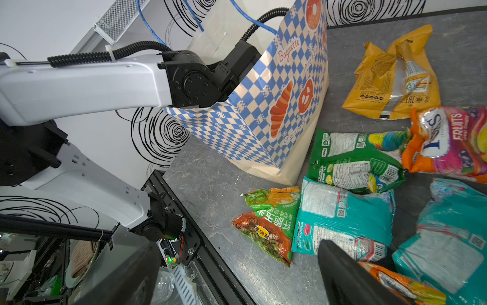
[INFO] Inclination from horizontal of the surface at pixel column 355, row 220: 10 deg
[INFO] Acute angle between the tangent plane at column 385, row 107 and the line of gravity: 20 deg
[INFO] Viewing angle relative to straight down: 42 deg
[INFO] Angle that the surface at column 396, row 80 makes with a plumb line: 88 deg
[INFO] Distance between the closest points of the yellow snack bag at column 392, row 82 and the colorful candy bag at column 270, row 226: 18.1 cm
